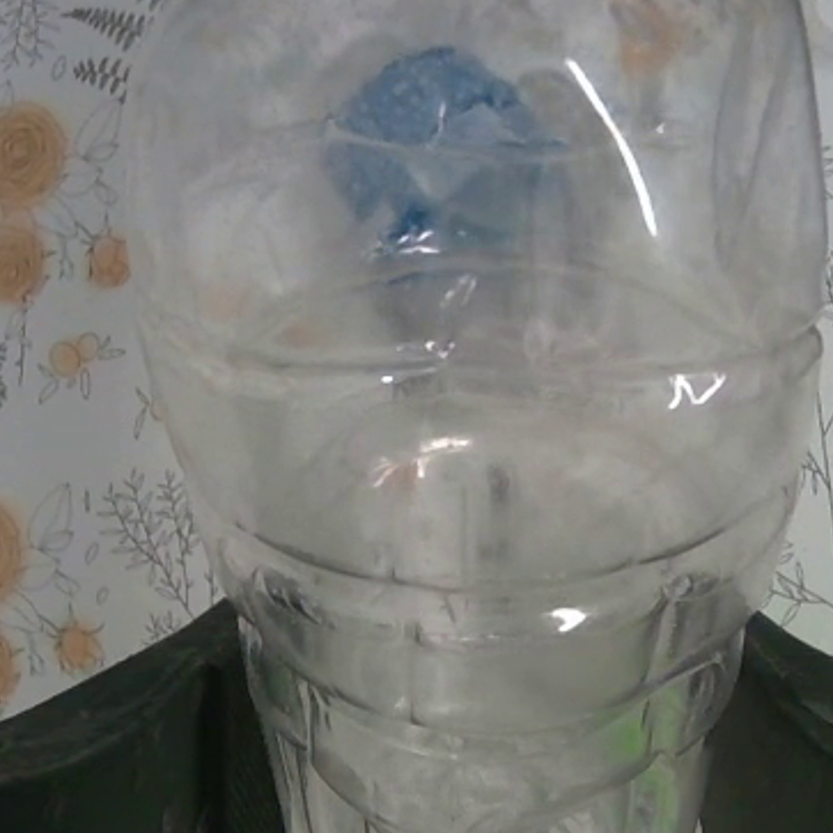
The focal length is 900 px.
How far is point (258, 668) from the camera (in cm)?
11.6
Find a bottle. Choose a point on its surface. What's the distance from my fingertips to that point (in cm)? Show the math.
Where the fingertips would meet: pixel (492, 583), depth: about 14.9 cm
Bottle: pixel (480, 187), depth: about 29.6 cm
Ahead = object depth - fingertip depth = 29.6 - 14.9 = 14.7 cm
Right of the fingertips: about -0.3 cm
Down from the fingertips: about -11.2 cm
Straight-line distance = sqrt(ahead^2 + right^2 + down^2) = sqrt(14.7^2 + (-0.3)^2 + (-11.2)^2) = 18.5 cm
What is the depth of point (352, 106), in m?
0.303
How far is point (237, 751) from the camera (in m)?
0.107
